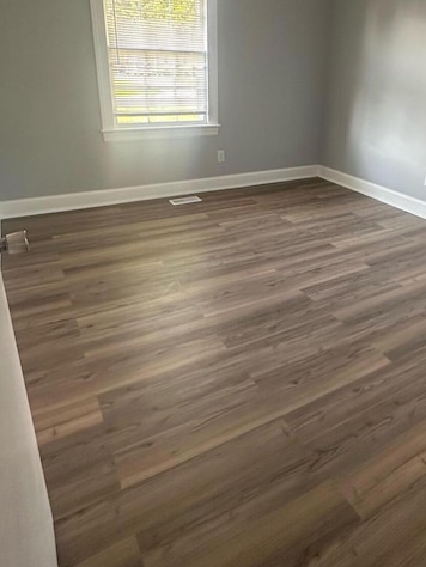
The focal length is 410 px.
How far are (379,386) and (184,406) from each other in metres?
0.85

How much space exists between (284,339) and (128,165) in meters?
2.57

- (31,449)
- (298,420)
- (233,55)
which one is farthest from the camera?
(233,55)

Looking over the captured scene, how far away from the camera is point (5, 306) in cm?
116

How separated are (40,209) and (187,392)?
2.62 meters

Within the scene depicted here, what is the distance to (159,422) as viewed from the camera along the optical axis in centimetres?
177

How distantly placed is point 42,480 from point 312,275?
1893 mm

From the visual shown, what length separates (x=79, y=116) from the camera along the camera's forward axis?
357 centimetres

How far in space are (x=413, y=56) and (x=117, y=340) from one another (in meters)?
3.40

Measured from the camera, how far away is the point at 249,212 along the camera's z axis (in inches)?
148

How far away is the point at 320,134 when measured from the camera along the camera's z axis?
4593 millimetres

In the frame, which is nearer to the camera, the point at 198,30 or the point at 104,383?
the point at 104,383

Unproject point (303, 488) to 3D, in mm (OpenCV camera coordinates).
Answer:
(320, 668, 1491)

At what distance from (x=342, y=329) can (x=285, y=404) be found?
2.01 ft

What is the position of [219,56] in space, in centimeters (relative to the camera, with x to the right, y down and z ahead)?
(6, -227, 374)

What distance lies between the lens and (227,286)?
2.63 meters

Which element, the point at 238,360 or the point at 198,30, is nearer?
the point at 238,360

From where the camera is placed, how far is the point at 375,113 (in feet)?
12.4

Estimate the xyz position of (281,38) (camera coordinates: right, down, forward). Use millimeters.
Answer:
(732, -2623, 3894)

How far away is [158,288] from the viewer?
2647mm

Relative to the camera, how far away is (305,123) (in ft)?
14.6

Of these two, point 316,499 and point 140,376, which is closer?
point 316,499

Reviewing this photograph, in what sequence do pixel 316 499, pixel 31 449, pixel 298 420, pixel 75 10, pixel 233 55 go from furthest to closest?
pixel 233 55 → pixel 75 10 → pixel 298 420 → pixel 316 499 → pixel 31 449
